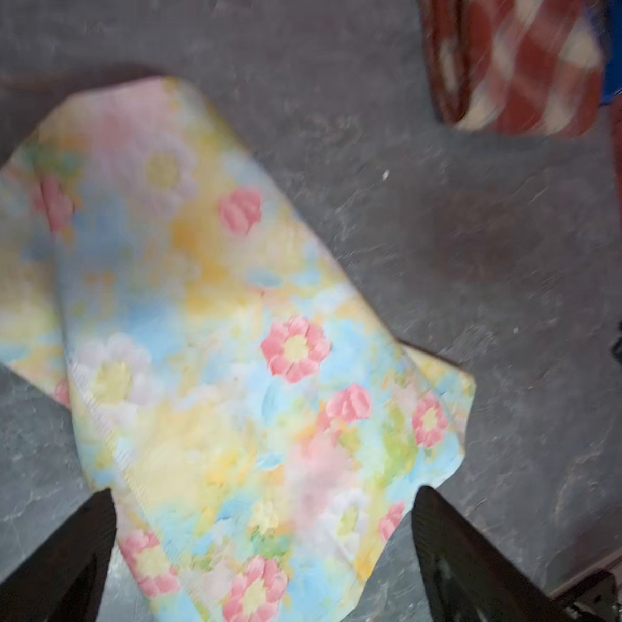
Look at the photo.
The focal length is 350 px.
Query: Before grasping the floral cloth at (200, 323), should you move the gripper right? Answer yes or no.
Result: No
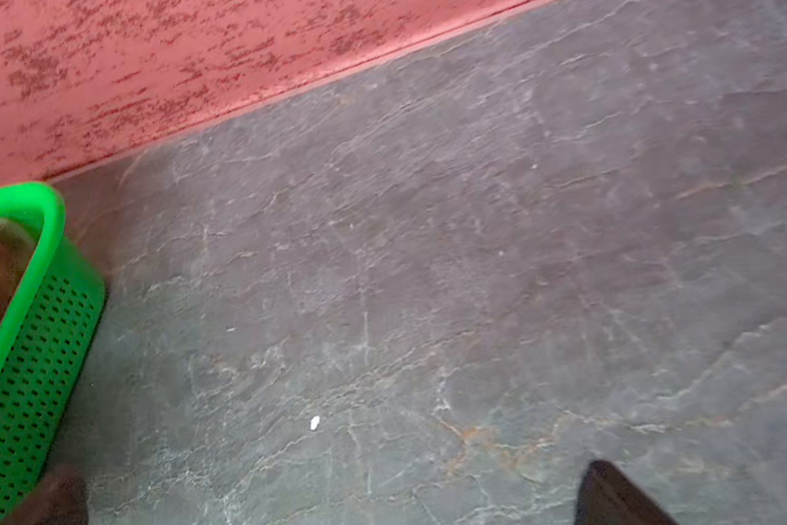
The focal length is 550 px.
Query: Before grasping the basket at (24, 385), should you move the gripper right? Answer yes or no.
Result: No
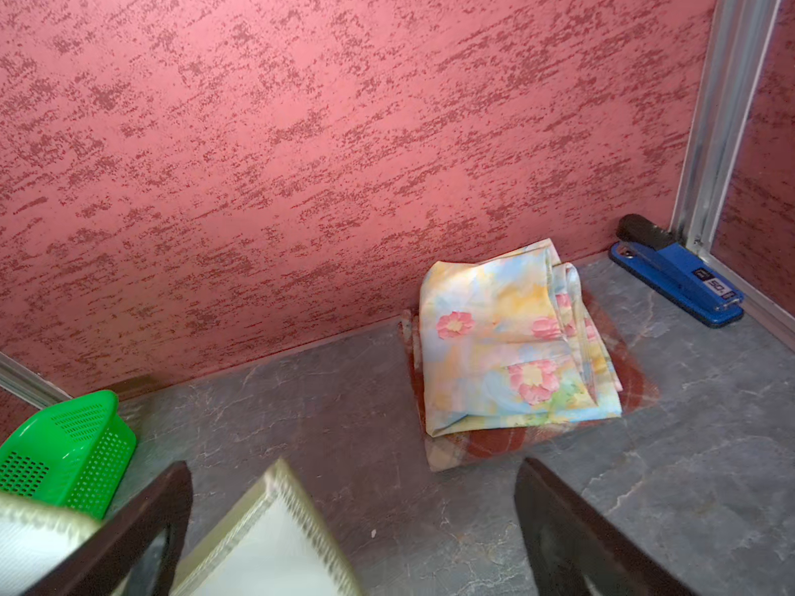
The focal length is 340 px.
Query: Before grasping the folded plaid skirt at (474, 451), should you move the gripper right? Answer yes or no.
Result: Yes
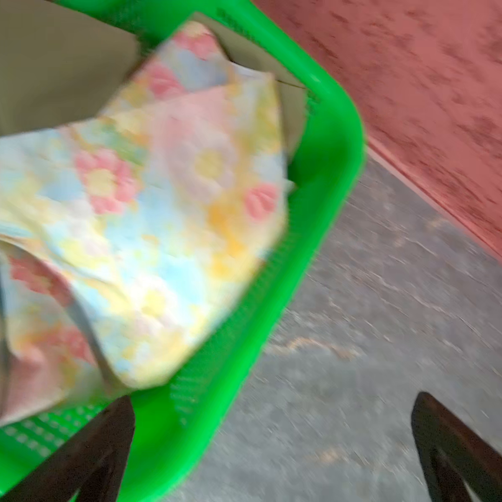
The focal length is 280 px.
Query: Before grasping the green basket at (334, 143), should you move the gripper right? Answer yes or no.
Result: Yes
